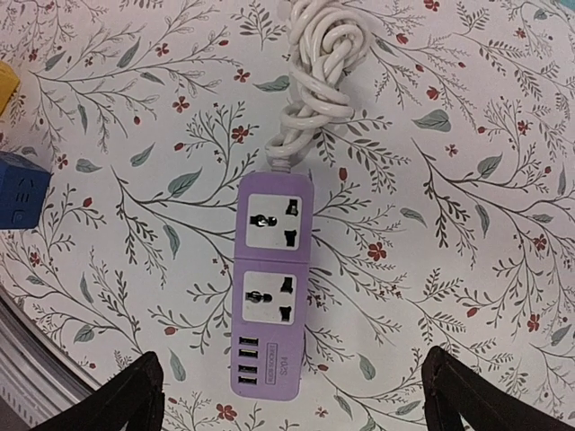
Distance from the claw tips to the purple plastic power strip at column 271, row 278 is estimated at 10.0 cm.
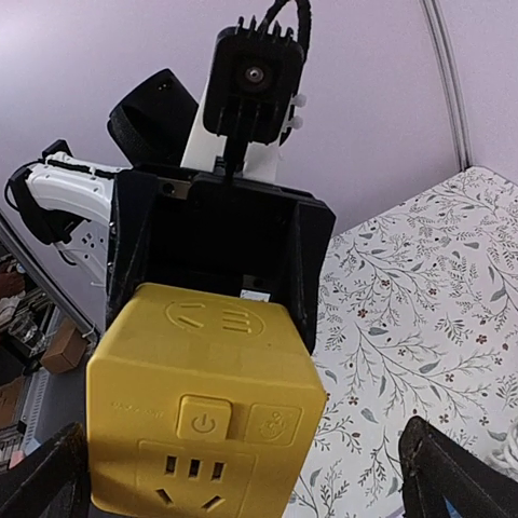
Distance from the claw tips to the cube at column 205, row 405 is estimated at 2.4 cm.
